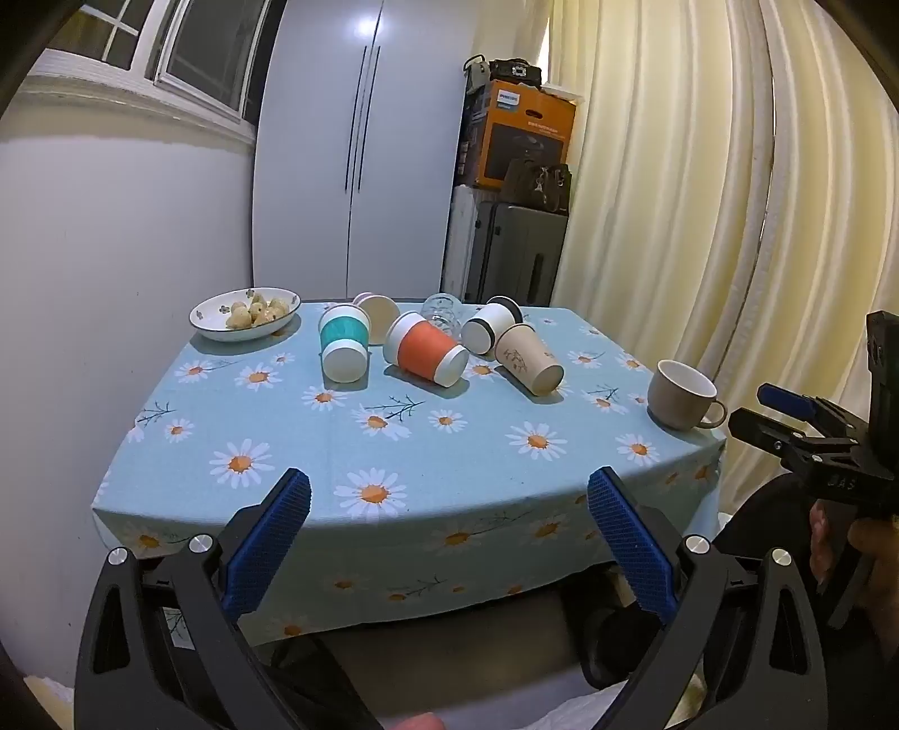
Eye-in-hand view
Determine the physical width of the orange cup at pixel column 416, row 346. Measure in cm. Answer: It's about 6.4 cm across.
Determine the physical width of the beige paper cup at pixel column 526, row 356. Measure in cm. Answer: It's about 5.9 cm across.
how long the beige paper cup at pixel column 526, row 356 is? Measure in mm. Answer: It measures roughly 101 mm.
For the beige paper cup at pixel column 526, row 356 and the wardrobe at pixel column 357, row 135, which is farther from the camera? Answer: I'd go with the wardrobe.
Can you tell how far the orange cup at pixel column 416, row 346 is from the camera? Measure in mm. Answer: 424 mm from the camera.
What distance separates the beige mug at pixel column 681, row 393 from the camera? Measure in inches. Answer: It's 15.0 in away.
